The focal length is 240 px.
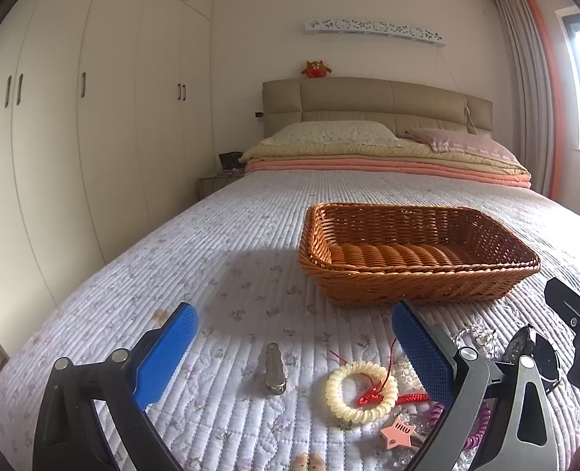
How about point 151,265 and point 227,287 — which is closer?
point 227,287

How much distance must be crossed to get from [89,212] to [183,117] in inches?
39.34

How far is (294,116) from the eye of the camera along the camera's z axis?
1582 mm

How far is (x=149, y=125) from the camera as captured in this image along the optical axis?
1.15m

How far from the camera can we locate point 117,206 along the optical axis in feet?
3.22

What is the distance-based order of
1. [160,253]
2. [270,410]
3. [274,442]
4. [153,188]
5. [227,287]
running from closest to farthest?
[274,442], [270,410], [227,287], [160,253], [153,188]

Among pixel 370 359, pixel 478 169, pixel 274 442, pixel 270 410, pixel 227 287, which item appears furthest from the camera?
pixel 478 169

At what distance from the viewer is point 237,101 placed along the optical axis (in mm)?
1761

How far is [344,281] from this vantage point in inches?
7.42

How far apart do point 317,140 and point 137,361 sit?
3.985 feet

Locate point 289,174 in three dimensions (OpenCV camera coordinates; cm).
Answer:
(-0.3, -26.0, 101.7)

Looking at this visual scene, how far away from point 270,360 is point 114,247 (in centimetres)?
117.3

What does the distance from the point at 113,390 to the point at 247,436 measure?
111 millimetres

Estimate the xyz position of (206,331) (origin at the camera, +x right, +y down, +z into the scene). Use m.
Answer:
(-0.080, 0.091, 0.208)

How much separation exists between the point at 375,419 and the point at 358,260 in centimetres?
19.6

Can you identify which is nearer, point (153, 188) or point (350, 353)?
point (350, 353)

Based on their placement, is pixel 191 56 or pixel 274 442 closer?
pixel 274 442

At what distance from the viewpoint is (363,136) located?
1114 millimetres

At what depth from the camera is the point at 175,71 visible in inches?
48.76

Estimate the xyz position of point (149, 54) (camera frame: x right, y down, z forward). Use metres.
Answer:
(-0.848, -1.086, 0.961)

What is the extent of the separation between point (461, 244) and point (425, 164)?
2.936ft

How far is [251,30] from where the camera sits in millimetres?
1480

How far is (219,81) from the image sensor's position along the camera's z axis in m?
1.71
